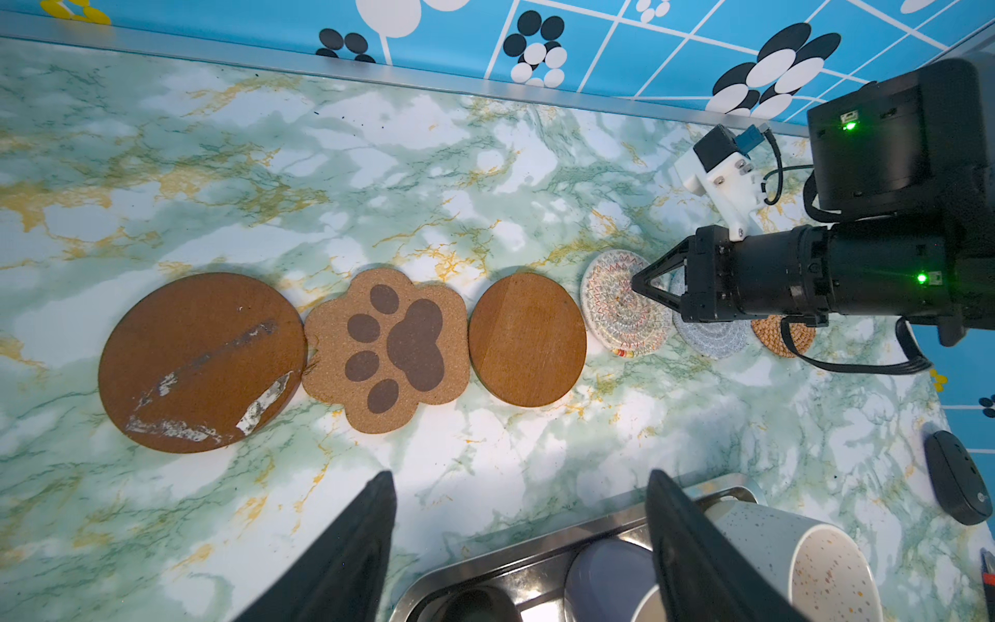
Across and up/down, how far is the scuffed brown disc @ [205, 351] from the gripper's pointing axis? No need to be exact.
It's 21 cm left and 5 cm down.

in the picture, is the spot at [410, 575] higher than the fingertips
No.

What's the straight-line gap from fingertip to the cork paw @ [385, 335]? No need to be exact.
Approximately 21 cm.

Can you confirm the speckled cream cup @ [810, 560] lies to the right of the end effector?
Yes.

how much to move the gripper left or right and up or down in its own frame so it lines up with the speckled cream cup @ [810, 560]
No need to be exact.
It's 24 cm right and 23 cm down.

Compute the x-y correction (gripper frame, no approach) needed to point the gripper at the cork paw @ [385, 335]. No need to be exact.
It's 10 cm left and 6 cm down.

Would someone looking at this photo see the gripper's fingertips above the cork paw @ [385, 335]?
No.

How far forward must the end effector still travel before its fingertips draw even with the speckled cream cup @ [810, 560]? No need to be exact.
10 cm forward.

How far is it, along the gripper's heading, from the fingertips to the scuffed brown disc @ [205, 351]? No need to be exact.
13 cm or so.

